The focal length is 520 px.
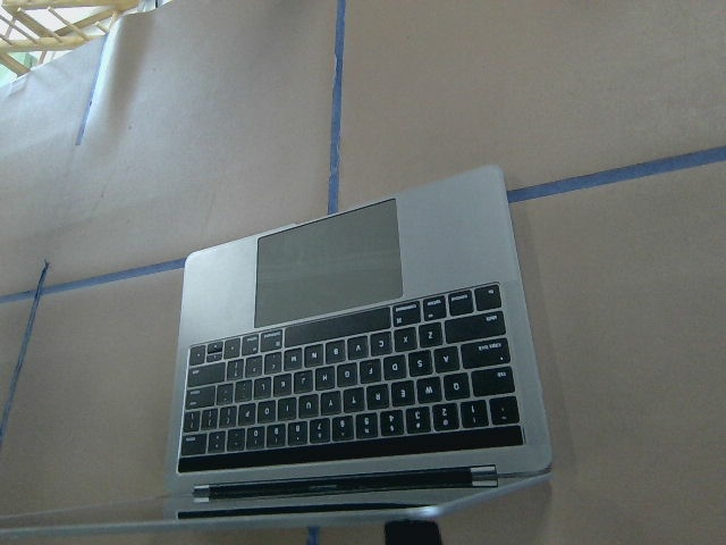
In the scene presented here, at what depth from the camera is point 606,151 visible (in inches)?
14.21

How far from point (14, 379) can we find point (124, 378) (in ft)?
0.587

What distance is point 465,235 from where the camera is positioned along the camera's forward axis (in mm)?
378

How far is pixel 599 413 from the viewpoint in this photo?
30.7 centimetres

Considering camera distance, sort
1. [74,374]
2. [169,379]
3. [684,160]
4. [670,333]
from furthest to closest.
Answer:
1. [74,374]
2. [169,379]
3. [684,160]
4. [670,333]

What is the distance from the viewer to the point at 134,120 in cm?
64.9

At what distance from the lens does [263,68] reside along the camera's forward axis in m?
0.567

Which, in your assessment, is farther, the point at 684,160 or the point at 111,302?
the point at 111,302

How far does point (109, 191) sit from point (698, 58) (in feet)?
1.947

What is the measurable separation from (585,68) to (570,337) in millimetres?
205

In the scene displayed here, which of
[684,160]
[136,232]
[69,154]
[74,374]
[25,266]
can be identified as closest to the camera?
[684,160]

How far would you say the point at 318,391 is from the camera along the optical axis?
38.9cm

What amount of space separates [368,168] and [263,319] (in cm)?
15.6

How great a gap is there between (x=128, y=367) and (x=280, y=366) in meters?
0.184

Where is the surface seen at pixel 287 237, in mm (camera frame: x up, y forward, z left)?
(29, 456, 67)

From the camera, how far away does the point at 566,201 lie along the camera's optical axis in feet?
1.186

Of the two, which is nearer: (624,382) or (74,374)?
(624,382)

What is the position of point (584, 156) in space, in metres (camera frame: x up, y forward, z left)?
(0.080, 0.367, -0.154)

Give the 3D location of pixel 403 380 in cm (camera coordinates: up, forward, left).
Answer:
(-7.6, 36.1, -2.7)

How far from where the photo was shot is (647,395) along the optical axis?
300 mm

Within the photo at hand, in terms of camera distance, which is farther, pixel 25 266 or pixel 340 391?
pixel 25 266

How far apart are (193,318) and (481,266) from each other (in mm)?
264

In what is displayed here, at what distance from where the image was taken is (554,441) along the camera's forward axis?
31.3cm
